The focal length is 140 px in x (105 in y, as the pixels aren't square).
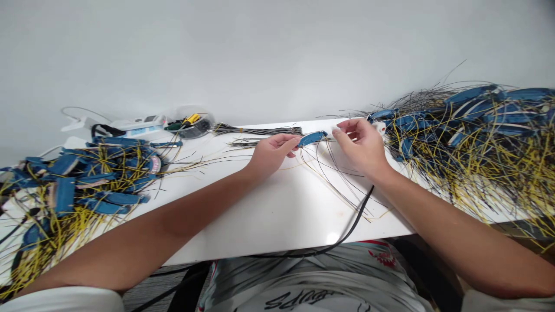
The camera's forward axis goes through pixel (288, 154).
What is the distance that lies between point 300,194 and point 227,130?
11.60 inches

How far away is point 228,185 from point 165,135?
0.295m

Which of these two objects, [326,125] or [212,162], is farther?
[326,125]

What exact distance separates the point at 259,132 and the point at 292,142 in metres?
0.153

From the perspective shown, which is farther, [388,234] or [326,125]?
[326,125]

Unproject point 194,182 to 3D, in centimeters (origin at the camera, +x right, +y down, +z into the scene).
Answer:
(-20.6, 8.2, 29.8)

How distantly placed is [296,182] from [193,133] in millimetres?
322

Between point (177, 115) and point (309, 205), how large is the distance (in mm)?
507

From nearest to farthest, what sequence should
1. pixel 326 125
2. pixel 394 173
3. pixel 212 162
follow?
pixel 394 173 < pixel 212 162 < pixel 326 125

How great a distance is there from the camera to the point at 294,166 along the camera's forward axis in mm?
319

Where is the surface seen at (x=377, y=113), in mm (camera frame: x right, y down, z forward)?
(269, -168, 413)

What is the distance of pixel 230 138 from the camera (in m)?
0.381

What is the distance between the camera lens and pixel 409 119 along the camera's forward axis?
36.5 cm

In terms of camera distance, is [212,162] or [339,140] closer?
[339,140]

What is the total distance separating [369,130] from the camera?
0.243 m

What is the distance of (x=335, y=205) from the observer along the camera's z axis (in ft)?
0.857

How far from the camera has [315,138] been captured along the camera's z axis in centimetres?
30.8

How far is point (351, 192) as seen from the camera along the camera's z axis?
0.909 feet

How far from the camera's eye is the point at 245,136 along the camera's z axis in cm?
38.3

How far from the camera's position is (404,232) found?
9.26 inches

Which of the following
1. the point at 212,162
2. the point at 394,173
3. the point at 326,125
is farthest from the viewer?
the point at 326,125

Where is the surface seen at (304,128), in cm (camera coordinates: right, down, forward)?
(4.6, -10.5, 40.6)

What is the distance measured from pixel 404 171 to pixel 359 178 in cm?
11.2
